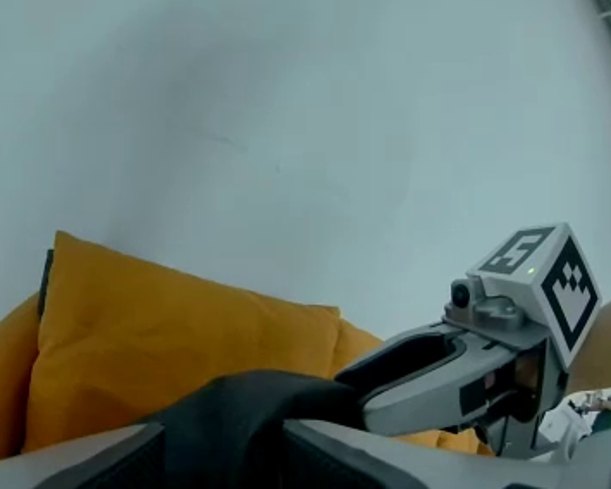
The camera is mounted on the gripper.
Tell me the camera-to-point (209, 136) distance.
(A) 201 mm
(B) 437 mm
B
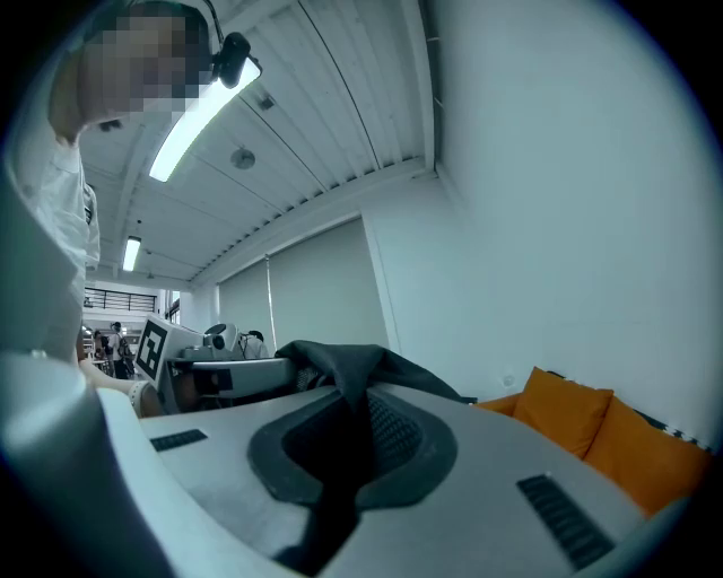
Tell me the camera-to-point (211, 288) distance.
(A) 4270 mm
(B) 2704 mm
B
